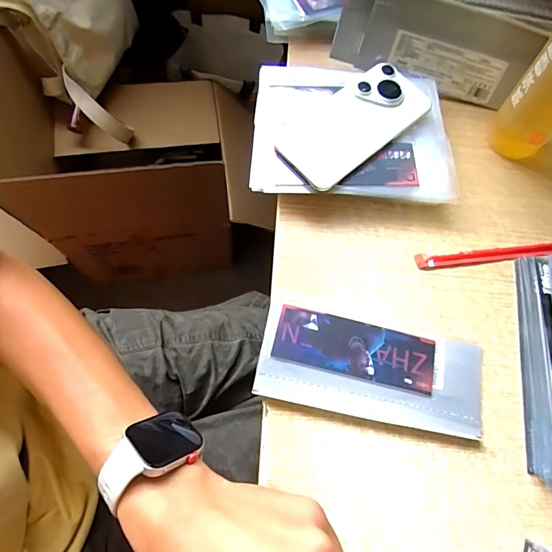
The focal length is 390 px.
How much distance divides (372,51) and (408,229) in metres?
0.197

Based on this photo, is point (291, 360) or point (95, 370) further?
point (291, 360)

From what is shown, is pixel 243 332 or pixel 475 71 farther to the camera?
pixel 243 332

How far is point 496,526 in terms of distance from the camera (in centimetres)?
29.4

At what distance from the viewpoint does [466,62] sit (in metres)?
0.399

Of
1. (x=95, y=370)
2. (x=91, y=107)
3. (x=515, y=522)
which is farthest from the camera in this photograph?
(x=91, y=107)

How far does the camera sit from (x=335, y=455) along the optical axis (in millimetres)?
304

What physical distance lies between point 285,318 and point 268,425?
0.088 m

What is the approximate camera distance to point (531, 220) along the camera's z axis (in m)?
0.388

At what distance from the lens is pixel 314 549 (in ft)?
0.635

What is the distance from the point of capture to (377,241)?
36.7 cm

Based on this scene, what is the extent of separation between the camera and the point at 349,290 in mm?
345

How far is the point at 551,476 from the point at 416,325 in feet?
0.481

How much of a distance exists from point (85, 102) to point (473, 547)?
3.321 ft

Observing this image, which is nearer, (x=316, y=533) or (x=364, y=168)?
(x=316, y=533)

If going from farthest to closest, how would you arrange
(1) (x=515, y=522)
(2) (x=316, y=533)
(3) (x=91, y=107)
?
(3) (x=91, y=107) → (1) (x=515, y=522) → (2) (x=316, y=533)

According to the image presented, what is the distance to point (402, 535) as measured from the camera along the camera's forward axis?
0.950 feet

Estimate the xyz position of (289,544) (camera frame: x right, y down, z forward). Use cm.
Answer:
(0.7, 13.5, 19.4)

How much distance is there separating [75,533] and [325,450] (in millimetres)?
268

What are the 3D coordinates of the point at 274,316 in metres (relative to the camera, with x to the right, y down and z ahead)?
(-0.001, 0.035, 0.331)

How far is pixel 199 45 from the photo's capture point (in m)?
1.071

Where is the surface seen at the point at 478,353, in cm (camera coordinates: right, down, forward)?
(17.8, 6.8, 33.8)

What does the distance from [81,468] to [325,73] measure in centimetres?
47.2
